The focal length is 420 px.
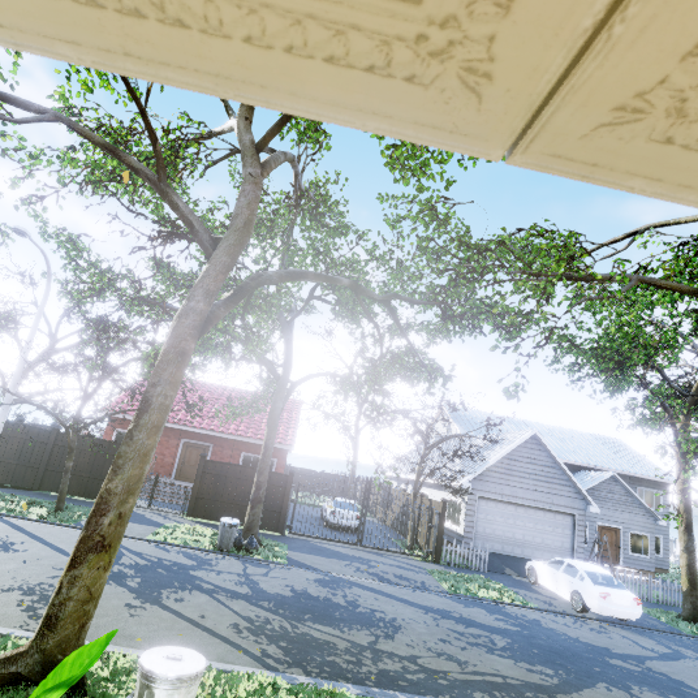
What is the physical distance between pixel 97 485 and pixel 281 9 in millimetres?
19639

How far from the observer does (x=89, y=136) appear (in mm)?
7853

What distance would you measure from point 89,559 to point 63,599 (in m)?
0.53

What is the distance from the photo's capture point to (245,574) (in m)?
10.9

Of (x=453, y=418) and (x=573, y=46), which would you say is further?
(x=453, y=418)

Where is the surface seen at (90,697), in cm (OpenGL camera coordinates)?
(-307, -414, -458)

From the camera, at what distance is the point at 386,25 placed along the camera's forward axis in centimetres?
58

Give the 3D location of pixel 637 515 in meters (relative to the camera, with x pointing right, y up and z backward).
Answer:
(17.78, -10.42, -26.45)

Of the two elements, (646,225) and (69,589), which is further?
(646,225)

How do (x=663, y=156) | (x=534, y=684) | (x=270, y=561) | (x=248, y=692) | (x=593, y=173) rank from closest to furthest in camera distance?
(x=663, y=156) → (x=593, y=173) → (x=248, y=692) → (x=534, y=684) → (x=270, y=561)

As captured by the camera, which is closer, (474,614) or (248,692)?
(248,692)

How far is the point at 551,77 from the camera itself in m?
0.62

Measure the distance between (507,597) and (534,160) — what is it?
1670cm

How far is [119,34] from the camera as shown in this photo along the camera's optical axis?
647mm

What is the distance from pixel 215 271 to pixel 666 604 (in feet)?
76.8

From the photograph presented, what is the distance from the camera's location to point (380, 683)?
6635 millimetres

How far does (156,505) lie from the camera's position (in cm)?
1645

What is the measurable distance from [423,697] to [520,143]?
831cm

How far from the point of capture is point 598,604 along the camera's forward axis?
44.4 feet

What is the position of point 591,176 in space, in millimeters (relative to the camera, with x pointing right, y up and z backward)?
(428, 303, -782)

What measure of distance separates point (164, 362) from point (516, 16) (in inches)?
243

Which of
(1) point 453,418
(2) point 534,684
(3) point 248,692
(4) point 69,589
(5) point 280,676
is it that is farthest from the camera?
(1) point 453,418

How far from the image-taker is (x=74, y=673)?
1155mm
